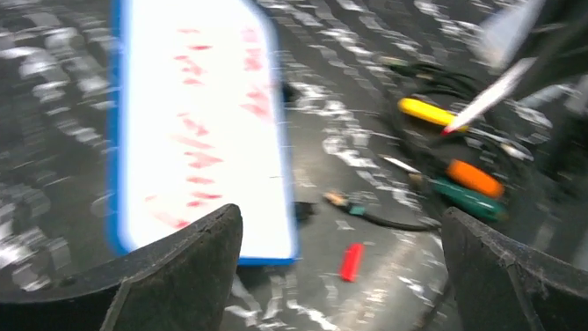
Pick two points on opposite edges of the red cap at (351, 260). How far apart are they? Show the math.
Real size ≈ 4.2 cm
Edge pixels: (345, 280), (357, 242)
Size in the image = √((357 - 345)² + (280 - 242)²) = 40 px
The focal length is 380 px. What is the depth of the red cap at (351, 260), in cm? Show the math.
Distance from the camera = focal length × real size / size in the image = 380 × 4.2 / 40 = 39.9 cm
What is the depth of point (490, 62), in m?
0.577
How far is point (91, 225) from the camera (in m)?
0.374
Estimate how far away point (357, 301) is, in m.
0.411
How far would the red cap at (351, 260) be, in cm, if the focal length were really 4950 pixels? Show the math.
Distance from the camera = focal length × real size / size in the image = 4950 × 4.2 / 40 = 519.8 cm
